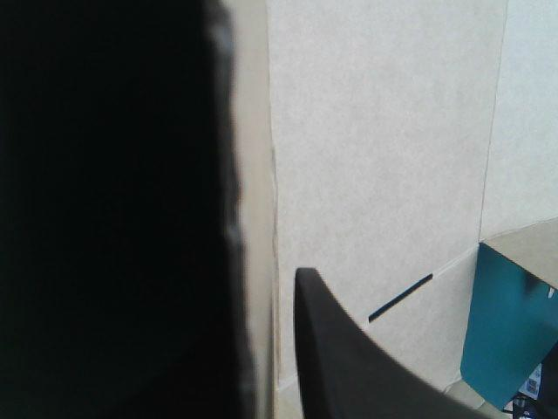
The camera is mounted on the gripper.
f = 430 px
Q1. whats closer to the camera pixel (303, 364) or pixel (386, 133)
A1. pixel (303, 364)

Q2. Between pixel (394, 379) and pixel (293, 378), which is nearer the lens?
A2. pixel (394, 379)

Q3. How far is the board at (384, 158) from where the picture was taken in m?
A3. 0.193

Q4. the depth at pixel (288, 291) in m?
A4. 0.172

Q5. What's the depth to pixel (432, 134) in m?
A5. 0.217

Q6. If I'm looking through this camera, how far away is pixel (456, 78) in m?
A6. 0.219

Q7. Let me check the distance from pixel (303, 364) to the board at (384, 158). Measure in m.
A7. 0.118

